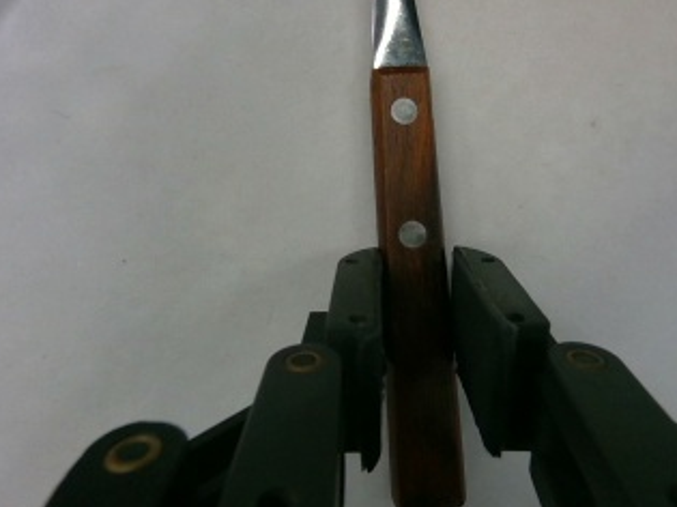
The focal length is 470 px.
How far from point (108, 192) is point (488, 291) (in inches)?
3.61

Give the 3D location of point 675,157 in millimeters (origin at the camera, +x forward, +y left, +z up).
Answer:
(103, -80, 23)

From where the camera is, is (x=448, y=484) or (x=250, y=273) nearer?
(x=448, y=484)

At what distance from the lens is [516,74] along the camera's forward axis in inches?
4.20

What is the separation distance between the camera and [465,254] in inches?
3.44

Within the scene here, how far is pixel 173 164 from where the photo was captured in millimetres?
114

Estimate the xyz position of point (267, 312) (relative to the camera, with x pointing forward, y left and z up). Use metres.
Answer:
(0.112, 0.016, -0.014)

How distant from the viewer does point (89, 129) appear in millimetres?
116

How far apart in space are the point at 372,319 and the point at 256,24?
0.266ft

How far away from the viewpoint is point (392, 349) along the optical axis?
88 mm

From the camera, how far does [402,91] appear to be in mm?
91

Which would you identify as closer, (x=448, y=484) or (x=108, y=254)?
(x=448, y=484)

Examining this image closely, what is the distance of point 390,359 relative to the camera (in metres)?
0.09

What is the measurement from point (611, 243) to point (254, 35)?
9.8 cm

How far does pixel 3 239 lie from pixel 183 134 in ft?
0.16

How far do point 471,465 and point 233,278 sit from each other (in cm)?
7.2

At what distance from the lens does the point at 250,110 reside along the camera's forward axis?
0.11 metres

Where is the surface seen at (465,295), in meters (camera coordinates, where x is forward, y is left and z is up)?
(0.081, -0.023, -0.007)

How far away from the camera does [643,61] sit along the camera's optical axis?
104mm

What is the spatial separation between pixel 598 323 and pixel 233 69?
10.5cm

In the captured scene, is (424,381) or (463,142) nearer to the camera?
(424,381)
